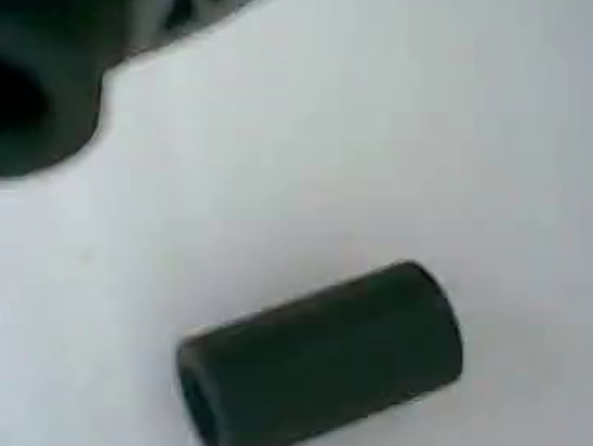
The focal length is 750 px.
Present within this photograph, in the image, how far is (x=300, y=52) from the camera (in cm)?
23.7

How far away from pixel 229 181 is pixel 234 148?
0.011 metres

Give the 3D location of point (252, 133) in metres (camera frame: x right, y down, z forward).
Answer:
(-0.014, -0.028, 0.238)

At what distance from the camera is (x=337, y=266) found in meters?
0.236

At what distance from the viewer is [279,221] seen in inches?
9.35

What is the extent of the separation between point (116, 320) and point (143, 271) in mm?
18

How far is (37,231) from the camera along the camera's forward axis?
0.240m

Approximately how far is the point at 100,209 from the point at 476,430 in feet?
0.451

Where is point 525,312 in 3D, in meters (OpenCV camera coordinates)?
(0.070, 0.027, 0.234)

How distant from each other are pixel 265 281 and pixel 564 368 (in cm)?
9.5

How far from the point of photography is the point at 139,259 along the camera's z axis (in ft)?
0.786

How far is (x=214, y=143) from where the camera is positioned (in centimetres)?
23.9

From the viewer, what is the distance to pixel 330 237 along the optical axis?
237 mm

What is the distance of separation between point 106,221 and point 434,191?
104 millimetres

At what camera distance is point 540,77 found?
0.766 ft

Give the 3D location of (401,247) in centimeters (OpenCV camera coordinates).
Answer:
(3.3, 0.8, 23.5)

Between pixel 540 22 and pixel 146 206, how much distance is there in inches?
5.21

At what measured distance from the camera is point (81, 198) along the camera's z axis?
241 mm
